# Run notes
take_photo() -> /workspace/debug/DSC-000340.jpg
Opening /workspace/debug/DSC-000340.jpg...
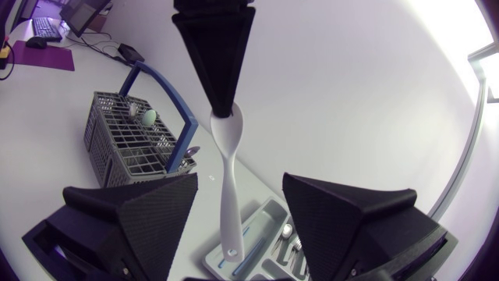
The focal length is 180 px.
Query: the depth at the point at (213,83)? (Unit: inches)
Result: 4.5 inches.
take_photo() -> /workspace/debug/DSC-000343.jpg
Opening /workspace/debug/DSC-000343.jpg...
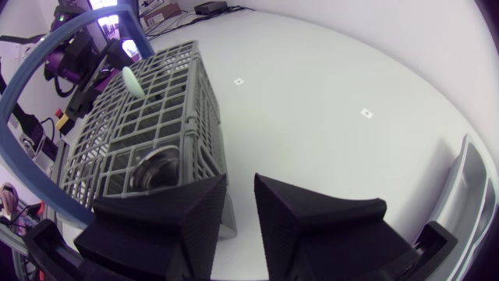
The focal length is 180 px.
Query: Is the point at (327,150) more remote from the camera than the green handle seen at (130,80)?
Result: Yes.
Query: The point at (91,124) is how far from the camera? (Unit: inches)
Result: 5.3 inches.
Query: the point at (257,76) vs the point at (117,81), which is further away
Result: The point at (257,76).
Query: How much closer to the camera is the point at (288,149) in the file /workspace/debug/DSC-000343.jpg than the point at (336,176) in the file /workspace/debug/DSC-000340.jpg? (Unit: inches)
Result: 17.3 inches.
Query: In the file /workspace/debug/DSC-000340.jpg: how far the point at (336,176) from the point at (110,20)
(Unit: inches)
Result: 96.6 inches.
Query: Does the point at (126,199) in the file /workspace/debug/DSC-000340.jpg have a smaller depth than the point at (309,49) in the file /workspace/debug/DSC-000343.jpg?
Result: Yes.
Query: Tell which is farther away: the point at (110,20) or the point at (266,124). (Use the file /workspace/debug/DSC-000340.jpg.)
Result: The point at (110,20).
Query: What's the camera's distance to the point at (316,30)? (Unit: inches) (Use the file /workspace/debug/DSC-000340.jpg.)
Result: 25.7 inches.
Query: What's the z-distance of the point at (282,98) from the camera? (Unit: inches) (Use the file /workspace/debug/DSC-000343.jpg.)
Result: 10.9 inches.
